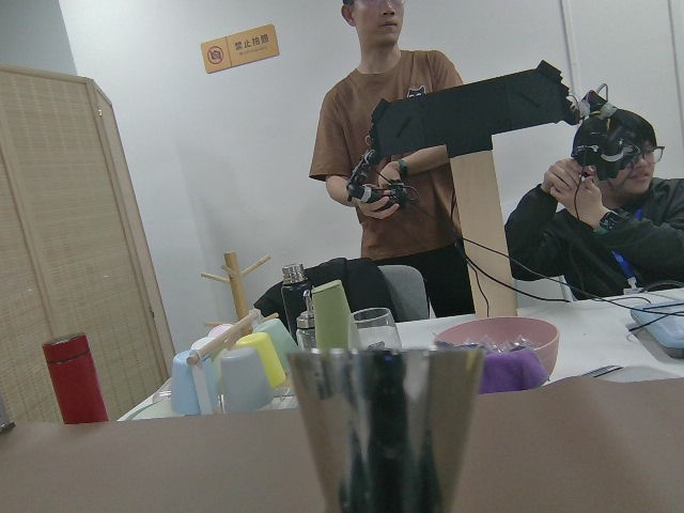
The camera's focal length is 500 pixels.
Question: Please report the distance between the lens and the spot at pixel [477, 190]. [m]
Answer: The depth at the spot at pixel [477, 190] is 1.13 m.

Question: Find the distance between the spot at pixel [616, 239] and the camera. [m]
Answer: The image puts the spot at pixel [616, 239] at a depth of 1.18 m.

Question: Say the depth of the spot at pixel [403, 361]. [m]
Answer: The z-distance from the camera to the spot at pixel [403, 361] is 0.12 m.

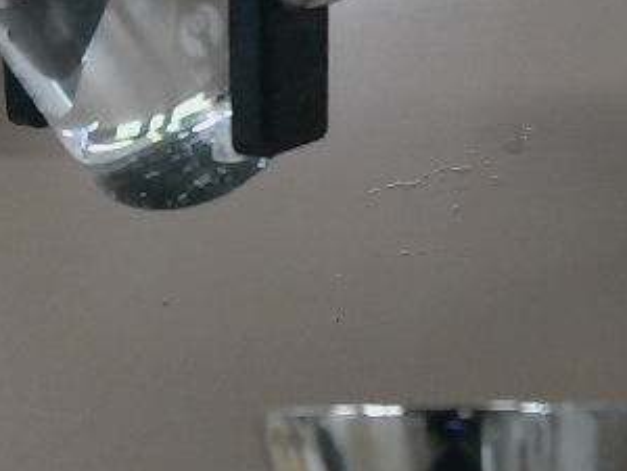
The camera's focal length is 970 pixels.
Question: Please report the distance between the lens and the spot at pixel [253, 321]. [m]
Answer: The depth at the spot at pixel [253, 321] is 0.48 m.

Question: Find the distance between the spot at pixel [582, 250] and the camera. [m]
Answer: The image puts the spot at pixel [582, 250] at a depth of 0.50 m.

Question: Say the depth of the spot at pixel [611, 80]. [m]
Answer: The z-distance from the camera to the spot at pixel [611, 80] is 0.70 m.

